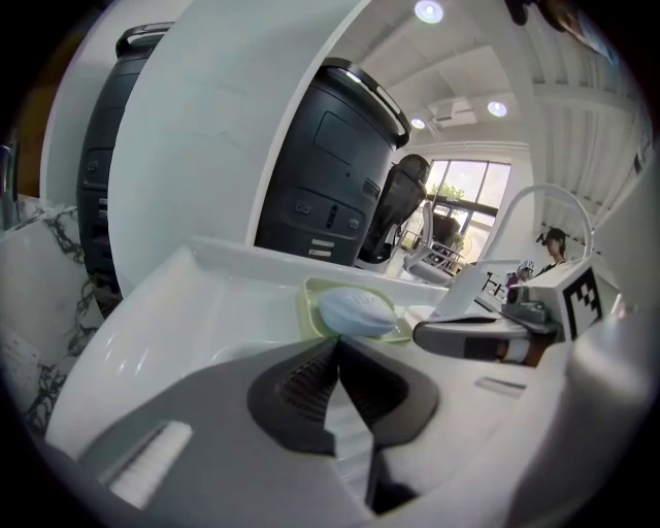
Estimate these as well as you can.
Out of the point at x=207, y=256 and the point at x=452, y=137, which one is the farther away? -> point at x=452, y=137
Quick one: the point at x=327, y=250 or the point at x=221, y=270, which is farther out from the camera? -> point at x=327, y=250
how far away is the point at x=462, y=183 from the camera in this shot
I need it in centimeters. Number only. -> 411.6
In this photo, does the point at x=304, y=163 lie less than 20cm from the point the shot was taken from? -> nope
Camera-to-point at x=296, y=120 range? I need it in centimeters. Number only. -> 33.4
